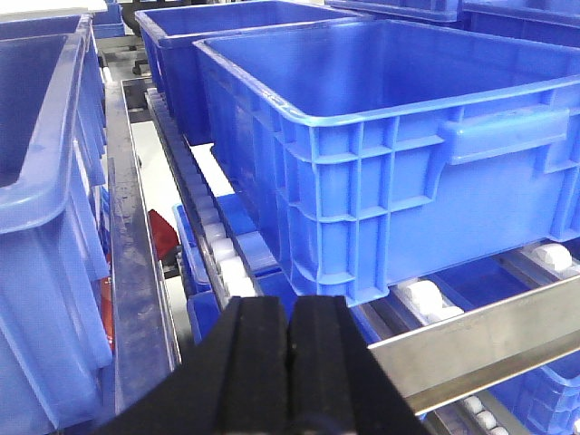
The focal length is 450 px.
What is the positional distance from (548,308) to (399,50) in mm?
457

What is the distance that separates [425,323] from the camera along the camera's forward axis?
1.248ft

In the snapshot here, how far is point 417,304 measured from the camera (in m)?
0.394

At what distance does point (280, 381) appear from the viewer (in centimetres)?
8.2

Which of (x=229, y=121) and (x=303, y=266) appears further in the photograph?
(x=229, y=121)

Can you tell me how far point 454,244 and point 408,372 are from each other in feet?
0.406

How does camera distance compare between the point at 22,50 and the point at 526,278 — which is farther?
the point at 22,50

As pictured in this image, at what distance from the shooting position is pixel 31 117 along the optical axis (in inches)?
24.09

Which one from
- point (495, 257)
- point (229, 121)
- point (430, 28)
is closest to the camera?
point (495, 257)

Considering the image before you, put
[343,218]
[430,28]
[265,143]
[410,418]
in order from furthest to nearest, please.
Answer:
[430,28], [265,143], [343,218], [410,418]

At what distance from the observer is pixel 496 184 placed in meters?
0.371

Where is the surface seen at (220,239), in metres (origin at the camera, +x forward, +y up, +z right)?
(0.465, -0.042, -0.063)

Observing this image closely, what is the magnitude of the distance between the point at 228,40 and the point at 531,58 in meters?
0.366

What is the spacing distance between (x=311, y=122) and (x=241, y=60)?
0.379 metres

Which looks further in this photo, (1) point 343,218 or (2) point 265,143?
(2) point 265,143

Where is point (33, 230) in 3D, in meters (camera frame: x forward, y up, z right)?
(0.208, -0.014, -0.113)

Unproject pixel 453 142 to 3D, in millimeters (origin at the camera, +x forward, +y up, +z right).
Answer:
(310, 39, 118)

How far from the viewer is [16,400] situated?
0.248 metres

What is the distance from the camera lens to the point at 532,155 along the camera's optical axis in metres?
0.371

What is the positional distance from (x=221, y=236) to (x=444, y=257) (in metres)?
0.219

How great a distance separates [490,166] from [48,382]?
0.338 metres

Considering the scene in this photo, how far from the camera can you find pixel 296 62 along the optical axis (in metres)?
0.666

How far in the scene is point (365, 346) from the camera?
0.091m
